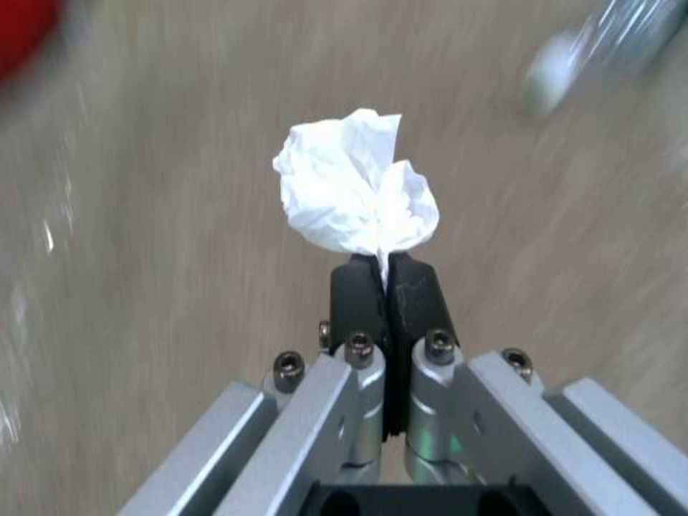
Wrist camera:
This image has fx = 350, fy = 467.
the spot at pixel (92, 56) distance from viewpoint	14.7 inches
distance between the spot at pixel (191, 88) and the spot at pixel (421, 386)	13.5 inches
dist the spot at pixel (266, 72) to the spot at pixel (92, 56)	7.8 inches
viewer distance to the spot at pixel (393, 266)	4.7 inches
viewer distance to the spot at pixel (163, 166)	12.3 inches
